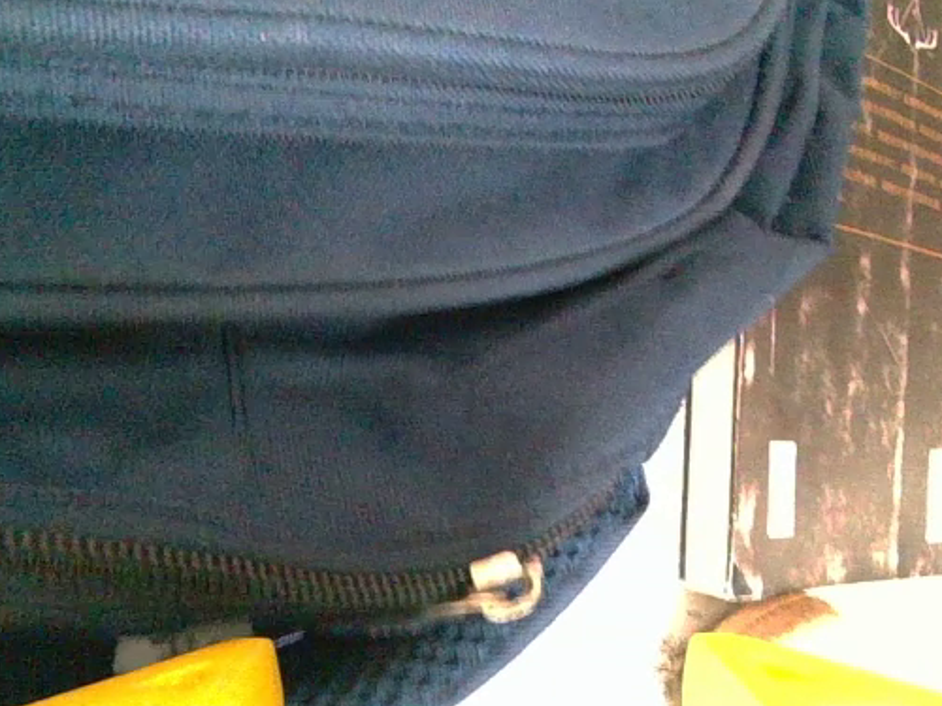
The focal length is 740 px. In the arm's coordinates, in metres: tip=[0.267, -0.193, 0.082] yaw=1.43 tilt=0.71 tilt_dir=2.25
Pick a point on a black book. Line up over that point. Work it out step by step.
Black book: pixel (880, 324)
Spot straight below the gripper: (424, 635)
Offset right in the image ≈ 0.167 m
Offset up in the image ≈ 0.061 m
Image right, in the arm's axes = (cos(yaw), sin(yaw)) = (cos(1.43), sin(1.43)) = (0.140, 0.990)
Image up, in the arm's axes = (-sin(yaw), cos(yaw)) = (-0.990, 0.140)
Move = offset right × image right + offset up × image up = 0.167 × (0.140, 0.990) + 0.061 × (-0.990, 0.140) = (-0.037, 0.174) m
Goal = tip + move = (0.267, -0.193) + (-0.037, 0.174) = (0.230, -0.019) m
Distance to move = √((-0.037)² + 0.174²) = 0.178 m
Lined up already (within 0.02 m)? 0.178 ≥ 0.02, so no
